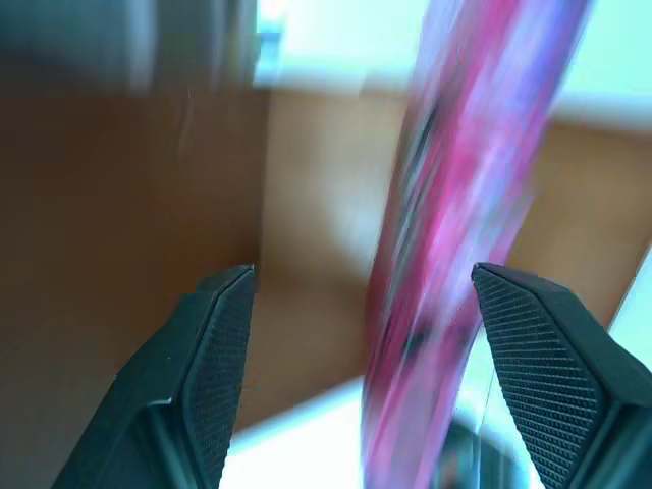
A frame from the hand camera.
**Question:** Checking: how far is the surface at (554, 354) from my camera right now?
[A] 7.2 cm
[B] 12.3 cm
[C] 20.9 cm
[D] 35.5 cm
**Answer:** [A] 7.2 cm

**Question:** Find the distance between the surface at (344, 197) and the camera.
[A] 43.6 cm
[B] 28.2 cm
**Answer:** [B] 28.2 cm

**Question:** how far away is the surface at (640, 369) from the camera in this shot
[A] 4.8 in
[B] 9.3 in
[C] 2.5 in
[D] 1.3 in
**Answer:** [C] 2.5 in

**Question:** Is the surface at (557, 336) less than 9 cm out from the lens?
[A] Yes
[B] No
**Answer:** [A] Yes

